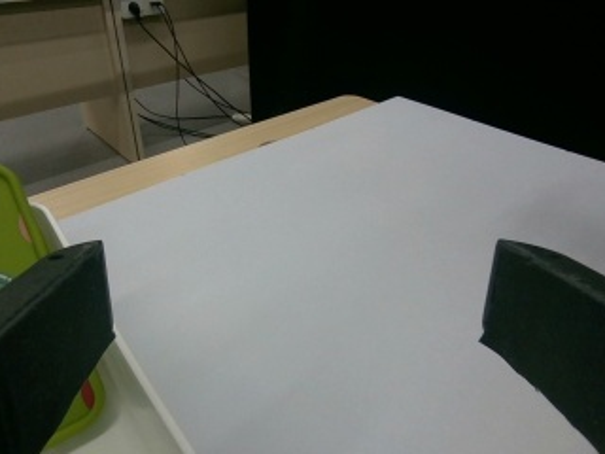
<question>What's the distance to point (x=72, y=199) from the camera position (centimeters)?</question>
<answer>42.7</answer>
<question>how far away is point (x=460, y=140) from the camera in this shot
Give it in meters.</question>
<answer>0.557</answer>
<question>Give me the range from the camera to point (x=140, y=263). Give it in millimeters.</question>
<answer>325</answer>
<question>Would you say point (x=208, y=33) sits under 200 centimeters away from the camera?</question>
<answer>Yes.</answer>
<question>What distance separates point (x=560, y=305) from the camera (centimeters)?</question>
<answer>8.0</answer>
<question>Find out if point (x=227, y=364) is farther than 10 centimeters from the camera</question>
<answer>Yes.</answer>
